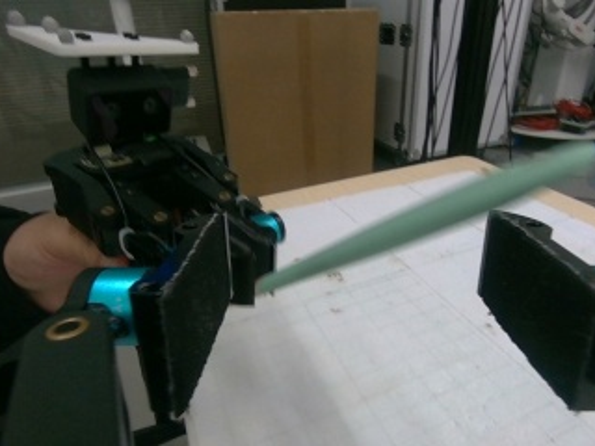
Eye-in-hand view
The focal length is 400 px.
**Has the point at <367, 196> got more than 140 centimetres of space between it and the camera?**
no

